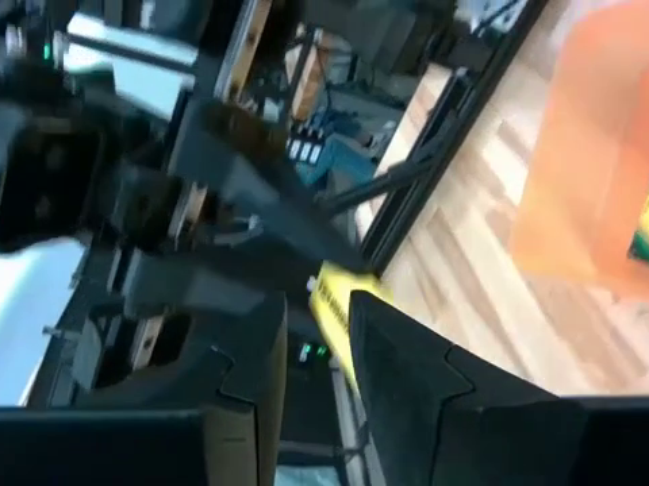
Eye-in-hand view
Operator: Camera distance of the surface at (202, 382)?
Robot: 6.2 centimeters, roughly.
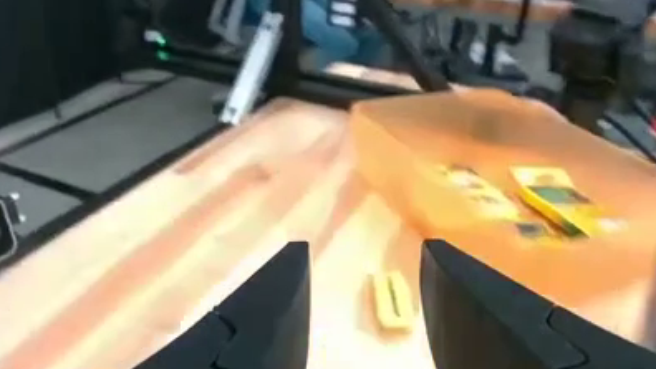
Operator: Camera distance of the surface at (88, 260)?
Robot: 39.0 centimeters, roughly.
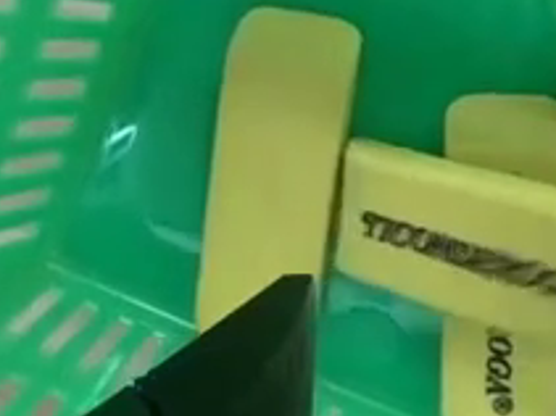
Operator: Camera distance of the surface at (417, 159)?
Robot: 14.5 centimeters, roughly.
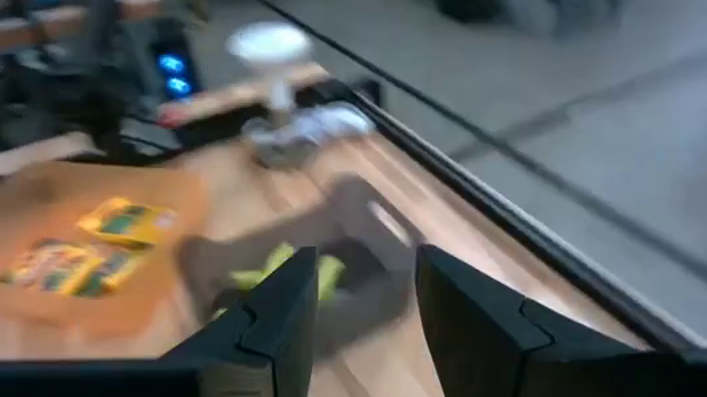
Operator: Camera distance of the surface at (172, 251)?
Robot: 43.9 centimeters, roughly.
